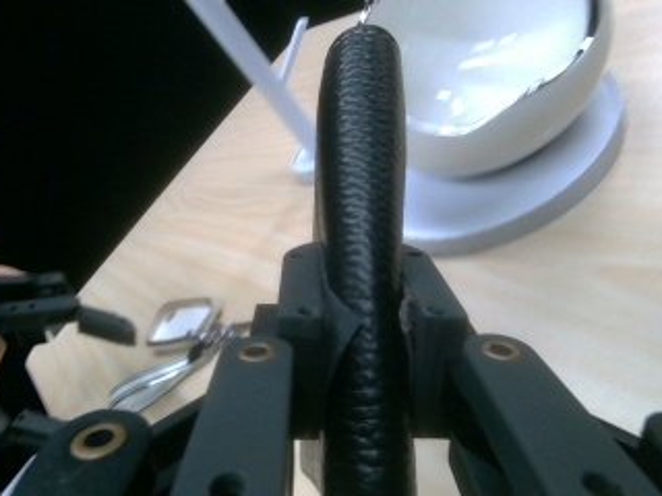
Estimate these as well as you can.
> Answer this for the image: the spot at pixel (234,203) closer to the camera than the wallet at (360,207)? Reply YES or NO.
NO
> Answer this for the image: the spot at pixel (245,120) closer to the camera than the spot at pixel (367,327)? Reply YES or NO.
NO
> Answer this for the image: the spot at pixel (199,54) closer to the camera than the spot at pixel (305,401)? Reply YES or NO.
NO
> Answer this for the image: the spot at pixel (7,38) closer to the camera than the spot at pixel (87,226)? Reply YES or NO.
YES
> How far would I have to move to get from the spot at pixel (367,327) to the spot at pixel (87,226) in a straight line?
985 mm
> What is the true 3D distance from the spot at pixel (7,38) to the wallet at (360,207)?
970 mm
